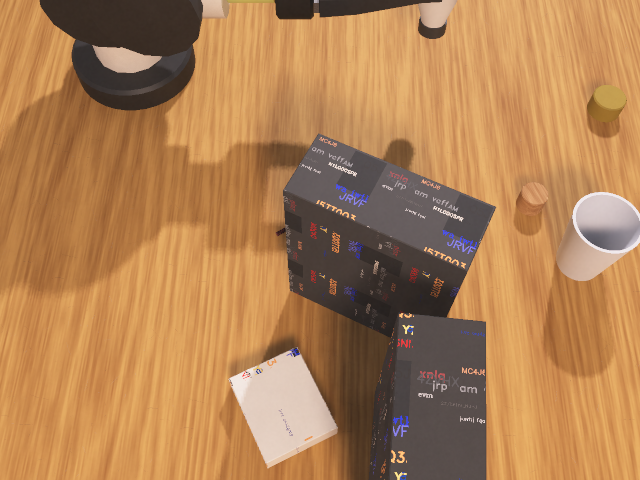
Estimate depth: the cylinder located at (532, 199).
0.744 m
How long would a straight line from the cup located at (601, 229) to the box located at (283, 406) be?
0.370 m
Find the distance between the cylinder located at (532, 199) and point (3, 249).
0.565 m
Is the box located at (283, 406) less than 0.5 m out from the lens? (Y/N)
N
Can you tell how far point (120, 99) is from the camera?
0.802 m
What's the camera's distance to the cup located at (601, 229)?
0.716 m
How far away from the viewer does point (255, 373) sit?
0.650 m
Quick one: depth of point (0, 211)?
0.759 m
